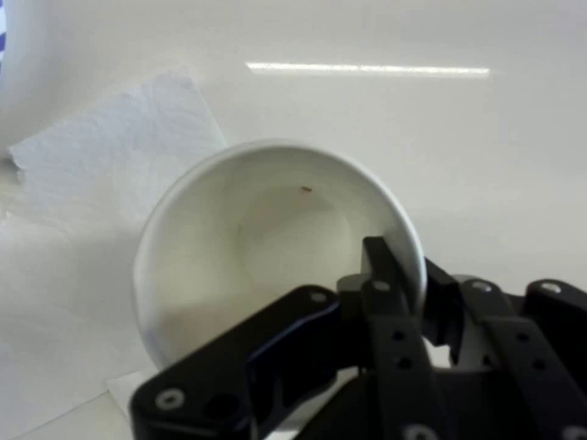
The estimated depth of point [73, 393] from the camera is 32.2 centimetres.
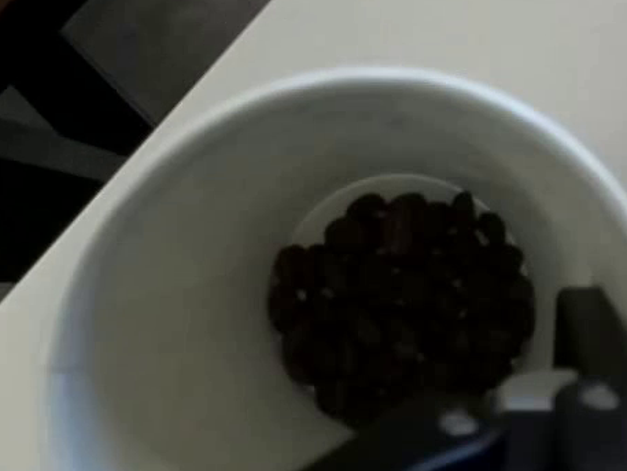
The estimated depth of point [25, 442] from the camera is 30.9 centimetres.
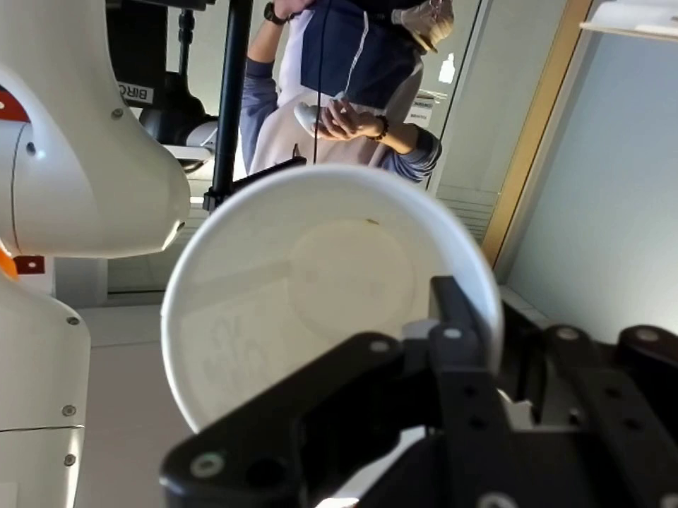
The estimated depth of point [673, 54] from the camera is 280.1 centimetres.
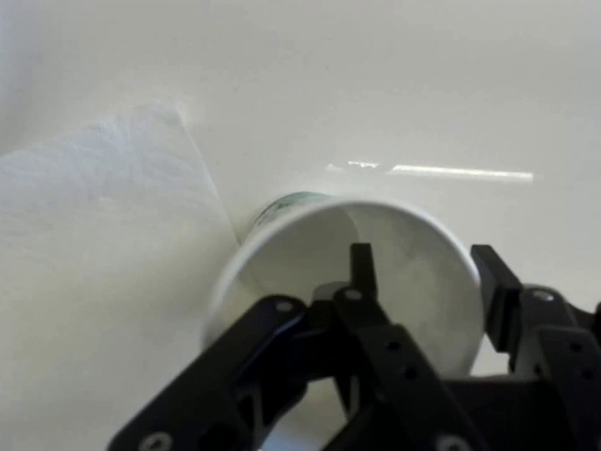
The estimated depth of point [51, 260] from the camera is 23.3 centimetres.
